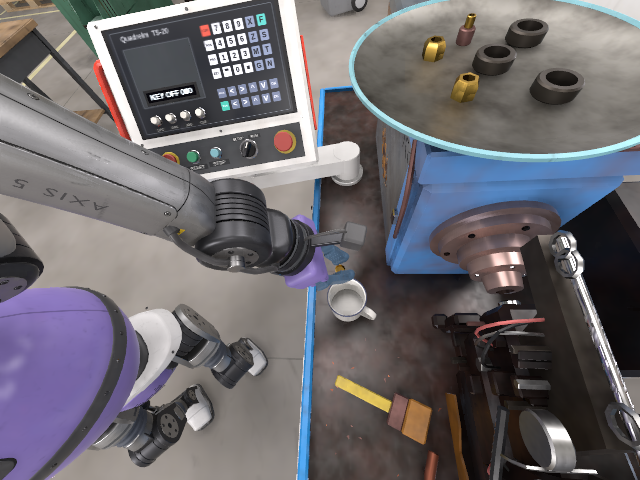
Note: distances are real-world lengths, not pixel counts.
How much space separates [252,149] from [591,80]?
1.736 ft

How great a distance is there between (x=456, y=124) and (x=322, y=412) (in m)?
0.572

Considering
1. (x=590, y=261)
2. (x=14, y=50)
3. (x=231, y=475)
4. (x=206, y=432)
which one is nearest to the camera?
(x=590, y=261)

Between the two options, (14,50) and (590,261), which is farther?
(14,50)

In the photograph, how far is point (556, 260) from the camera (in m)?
0.275

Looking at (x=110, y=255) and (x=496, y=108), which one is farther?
(x=110, y=255)

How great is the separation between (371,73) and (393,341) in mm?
527

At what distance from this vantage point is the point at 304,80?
50.5cm

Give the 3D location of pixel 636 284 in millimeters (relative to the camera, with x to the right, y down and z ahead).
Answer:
(498, 70, 394)

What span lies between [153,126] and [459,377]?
0.817 meters

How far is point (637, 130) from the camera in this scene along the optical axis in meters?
0.249

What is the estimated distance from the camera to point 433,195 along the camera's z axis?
1.161 ft

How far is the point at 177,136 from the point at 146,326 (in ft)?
1.879

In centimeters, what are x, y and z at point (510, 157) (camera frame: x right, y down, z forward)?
(18.5, -8.0, 24.4)

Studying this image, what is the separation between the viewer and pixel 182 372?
1.332 metres

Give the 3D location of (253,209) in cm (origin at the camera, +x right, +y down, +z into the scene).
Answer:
(-6.0, -2.7, 22.5)

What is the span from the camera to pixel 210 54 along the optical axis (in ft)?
1.580

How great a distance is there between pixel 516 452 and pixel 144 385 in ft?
2.749

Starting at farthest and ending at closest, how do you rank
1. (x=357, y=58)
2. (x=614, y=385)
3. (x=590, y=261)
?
(x=590, y=261) > (x=357, y=58) > (x=614, y=385)

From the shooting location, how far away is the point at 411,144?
36.8 centimetres

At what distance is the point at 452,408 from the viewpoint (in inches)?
18.82

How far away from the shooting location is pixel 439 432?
49.1 cm

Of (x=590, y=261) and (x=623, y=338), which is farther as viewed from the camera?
(x=590, y=261)
